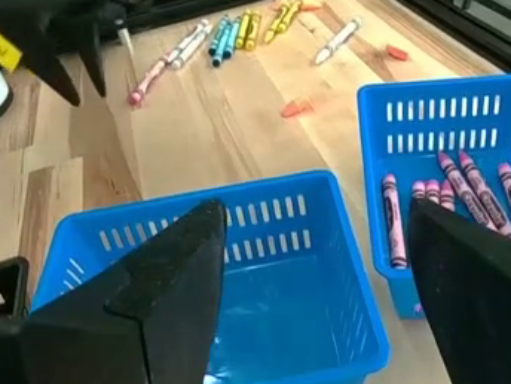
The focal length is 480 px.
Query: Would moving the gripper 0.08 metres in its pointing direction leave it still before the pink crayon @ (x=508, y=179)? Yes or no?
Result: Yes.
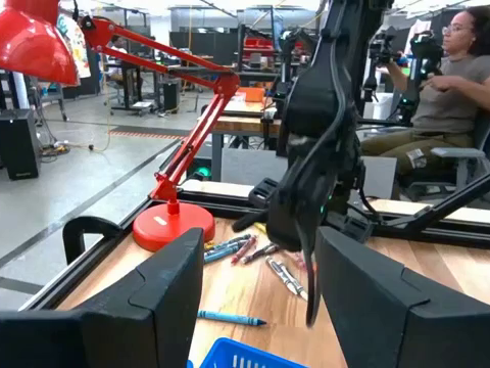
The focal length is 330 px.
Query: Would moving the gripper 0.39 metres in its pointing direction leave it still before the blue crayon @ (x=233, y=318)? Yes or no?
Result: No.
